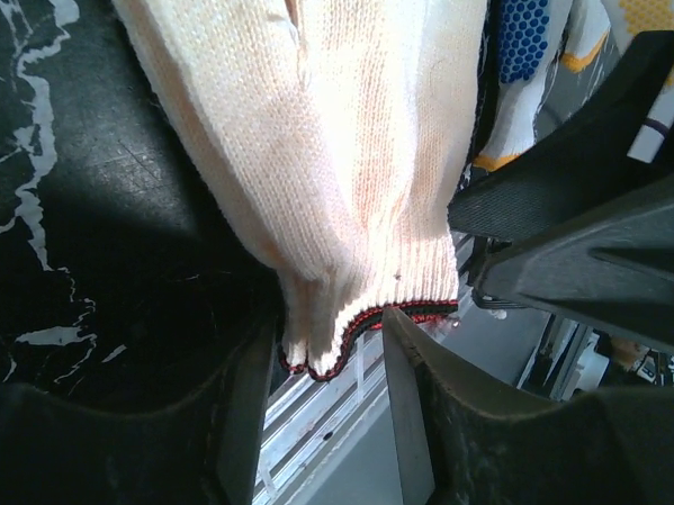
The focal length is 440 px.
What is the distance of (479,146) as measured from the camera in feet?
0.778

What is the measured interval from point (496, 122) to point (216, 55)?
17.9cm

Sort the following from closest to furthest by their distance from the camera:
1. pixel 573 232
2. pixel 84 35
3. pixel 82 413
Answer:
pixel 82 413
pixel 84 35
pixel 573 232

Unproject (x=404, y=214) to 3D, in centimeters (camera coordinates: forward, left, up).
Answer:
(15.3, -2.3, 1.3)

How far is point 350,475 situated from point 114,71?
0.264 meters

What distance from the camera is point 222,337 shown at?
0.361 ft

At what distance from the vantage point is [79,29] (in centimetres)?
7.8

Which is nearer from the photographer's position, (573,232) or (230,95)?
(230,95)

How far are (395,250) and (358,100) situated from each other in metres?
0.055

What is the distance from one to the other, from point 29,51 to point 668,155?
0.724ft

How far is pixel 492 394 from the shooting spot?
7.6 cm

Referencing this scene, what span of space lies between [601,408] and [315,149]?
0.088 m

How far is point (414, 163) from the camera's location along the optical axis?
150 mm

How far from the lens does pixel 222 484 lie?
0.078 metres

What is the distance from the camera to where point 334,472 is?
9.93 inches

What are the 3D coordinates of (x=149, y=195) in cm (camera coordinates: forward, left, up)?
(10.1, 4.3, 1.3)

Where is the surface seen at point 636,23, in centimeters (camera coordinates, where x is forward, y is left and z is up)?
(23.7, -15.9, 12.2)

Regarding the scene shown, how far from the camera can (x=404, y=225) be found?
0.155 metres

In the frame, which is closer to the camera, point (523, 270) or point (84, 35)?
point (84, 35)

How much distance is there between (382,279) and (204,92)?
3.59 inches

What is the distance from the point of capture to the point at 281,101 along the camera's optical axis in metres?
0.100

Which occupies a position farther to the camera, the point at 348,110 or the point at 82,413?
the point at 348,110

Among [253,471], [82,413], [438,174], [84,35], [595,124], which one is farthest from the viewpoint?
[595,124]
